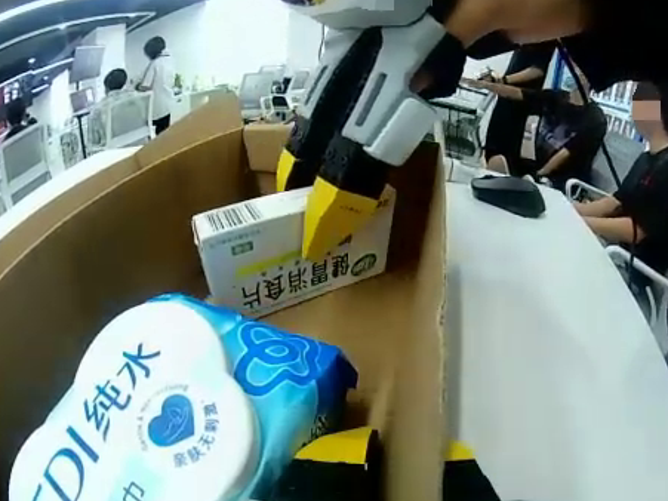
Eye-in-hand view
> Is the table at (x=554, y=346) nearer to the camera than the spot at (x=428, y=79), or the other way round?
The spot at (x=428, y=79), I think.
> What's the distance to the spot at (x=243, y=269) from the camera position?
I'd estimate 155 mm.
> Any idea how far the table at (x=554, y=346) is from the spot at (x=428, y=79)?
Estimated: 175 mm.
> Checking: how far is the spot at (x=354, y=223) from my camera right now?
153 mm or so.
